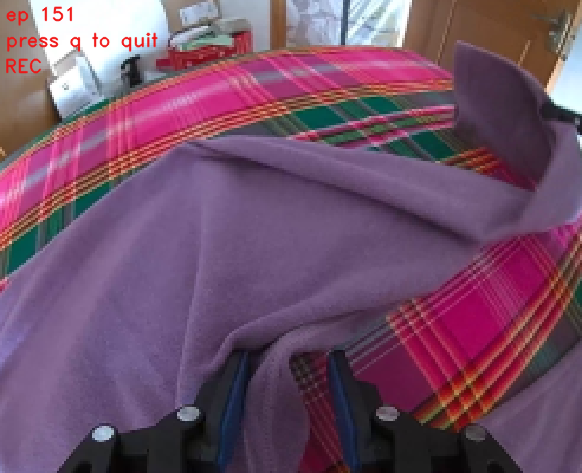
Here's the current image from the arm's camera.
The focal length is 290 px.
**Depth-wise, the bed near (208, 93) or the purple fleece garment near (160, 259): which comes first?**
purple fleece garment

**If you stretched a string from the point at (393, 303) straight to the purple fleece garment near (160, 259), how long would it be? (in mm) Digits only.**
127

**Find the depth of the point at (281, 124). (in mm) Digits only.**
244

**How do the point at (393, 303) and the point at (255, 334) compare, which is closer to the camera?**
point at (255, 334)

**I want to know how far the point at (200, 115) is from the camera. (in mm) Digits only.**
256

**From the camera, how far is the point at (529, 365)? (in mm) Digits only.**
124

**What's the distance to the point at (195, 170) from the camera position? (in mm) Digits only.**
186

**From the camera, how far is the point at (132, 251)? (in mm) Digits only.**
151

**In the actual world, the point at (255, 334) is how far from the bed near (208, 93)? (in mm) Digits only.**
267

